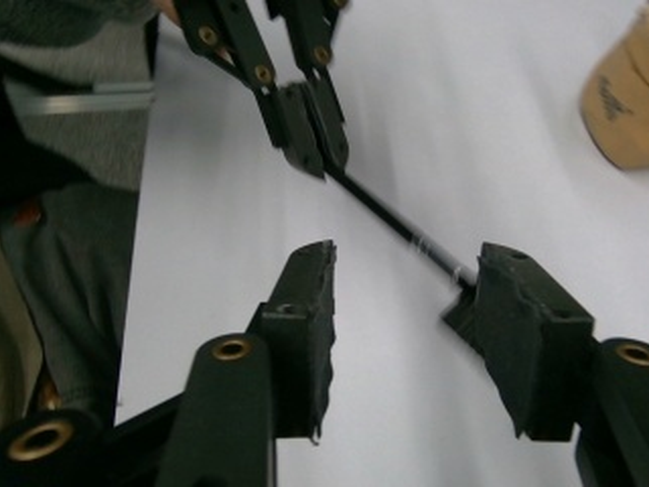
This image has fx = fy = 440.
> Point (475, 25) is how far from the camera (millimetres)? Tell me briefly.
Looks like 347 mm.
> Does point (599, 70) lie beyond 500 mm of the camera?
no
> What's the 3D distance point (595, 236) to point (475, 25) (millimetres)? Answer in a sentence.
My estimate is 202 mm.
> From this vantage point, how far off is point (615, 169) (millimetres)? Tell me briefly.
Roughly 274 mm from the viewpoint.
> What's the depth of point (595, 236) in this frame (millimetres)? Tell me briefly.
About 251 mm.
> How far is point (562, 100) from me, looking through this camera (millimetres)? Tell me briefly.
Roughly 305 mm from the viewpoint.
> Is point (98, 252) nearer to the camera than point (187, 222), or the other way round? Tell me briefly.
Going with point (187, 222).
> Give the 3D distance separating point (615, 169) and point (187, 222). (Unit: millimetres) Answer in a sentence.
It's about 275 mm.
